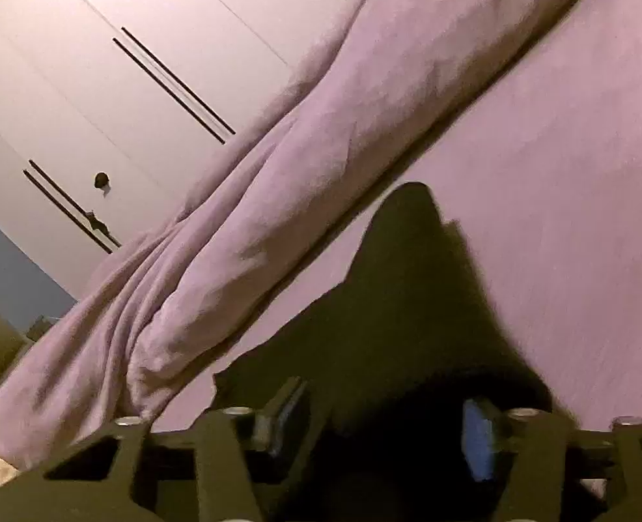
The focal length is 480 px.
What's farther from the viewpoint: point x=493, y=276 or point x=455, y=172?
Point x=455, y=172
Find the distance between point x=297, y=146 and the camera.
508 mm
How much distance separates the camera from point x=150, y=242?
760 mm
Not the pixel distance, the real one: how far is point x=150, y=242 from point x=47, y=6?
1827 mm
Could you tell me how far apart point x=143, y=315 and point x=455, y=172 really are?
456 mm
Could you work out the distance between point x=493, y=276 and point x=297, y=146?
325 mm
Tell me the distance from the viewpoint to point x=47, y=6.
1761 mm
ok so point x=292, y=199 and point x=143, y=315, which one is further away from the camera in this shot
Point x=143, y=315
